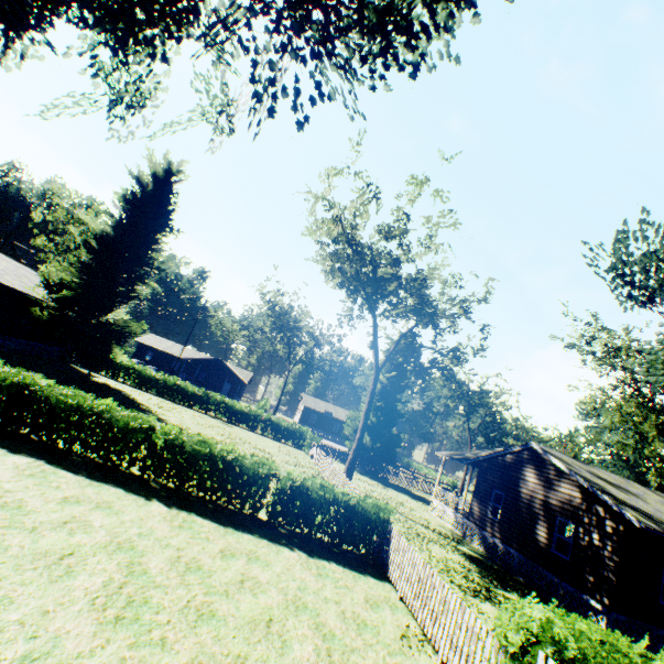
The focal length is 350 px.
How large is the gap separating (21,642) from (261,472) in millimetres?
7613

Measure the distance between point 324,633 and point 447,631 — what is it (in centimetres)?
281

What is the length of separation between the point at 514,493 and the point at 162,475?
61.6 ft

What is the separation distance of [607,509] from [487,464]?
861cm

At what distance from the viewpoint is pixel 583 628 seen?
6770mm

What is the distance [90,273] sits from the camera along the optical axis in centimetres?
2744

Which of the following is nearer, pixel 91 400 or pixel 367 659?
pixel 367 659

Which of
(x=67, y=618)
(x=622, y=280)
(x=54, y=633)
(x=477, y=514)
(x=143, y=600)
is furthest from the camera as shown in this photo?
(x=477, y=514)

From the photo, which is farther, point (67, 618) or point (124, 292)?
point (124, 292)

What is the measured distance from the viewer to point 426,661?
7.69 metres

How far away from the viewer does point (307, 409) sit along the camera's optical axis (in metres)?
70.3

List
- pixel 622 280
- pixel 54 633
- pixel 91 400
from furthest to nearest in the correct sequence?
1. pixel 622 280
2. pixel 91 400
3. pixel 54 633

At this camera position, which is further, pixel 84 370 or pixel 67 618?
pixel 84 370

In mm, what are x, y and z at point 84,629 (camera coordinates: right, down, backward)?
(-3593, 4305, -5130)

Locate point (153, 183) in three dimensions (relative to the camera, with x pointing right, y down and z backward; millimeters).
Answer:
(-15655, -13013, -30542)

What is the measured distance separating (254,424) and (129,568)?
1216 inches

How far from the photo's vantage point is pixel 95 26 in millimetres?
9222

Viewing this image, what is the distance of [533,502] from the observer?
741 inches

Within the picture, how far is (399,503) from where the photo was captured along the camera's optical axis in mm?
26445

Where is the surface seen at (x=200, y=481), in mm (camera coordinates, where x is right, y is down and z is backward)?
(-4330, 4935, -11641)

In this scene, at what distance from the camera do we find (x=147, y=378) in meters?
35.3

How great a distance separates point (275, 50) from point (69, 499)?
11.1 meters

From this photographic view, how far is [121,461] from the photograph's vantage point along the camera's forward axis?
1123cm
